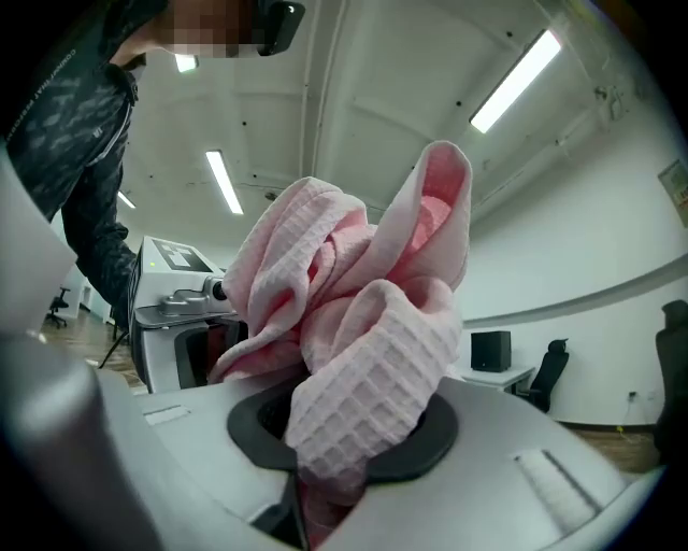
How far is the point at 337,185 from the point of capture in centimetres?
250.4

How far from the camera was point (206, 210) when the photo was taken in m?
3.069

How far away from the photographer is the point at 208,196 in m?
2.772

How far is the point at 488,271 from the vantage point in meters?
2.061

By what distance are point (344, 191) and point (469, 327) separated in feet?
10.504

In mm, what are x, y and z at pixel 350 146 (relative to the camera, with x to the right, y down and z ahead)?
(80, -1798, 1844)

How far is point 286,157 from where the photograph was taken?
6.911ft

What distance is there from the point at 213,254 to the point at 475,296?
5.160 meters

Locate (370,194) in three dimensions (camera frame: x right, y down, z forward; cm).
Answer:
(43.5, -146.9, 259.2)

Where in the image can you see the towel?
[354,313]

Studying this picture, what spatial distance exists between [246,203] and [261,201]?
375mm

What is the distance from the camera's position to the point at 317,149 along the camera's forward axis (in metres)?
1.774

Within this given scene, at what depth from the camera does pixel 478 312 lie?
215.1 cm

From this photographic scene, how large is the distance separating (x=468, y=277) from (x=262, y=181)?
4069 mm

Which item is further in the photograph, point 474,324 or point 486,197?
point 474,324

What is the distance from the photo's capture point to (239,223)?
327.5 cm

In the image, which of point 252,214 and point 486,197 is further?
point 252,214

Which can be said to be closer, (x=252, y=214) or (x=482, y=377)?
(x=482, y=377)
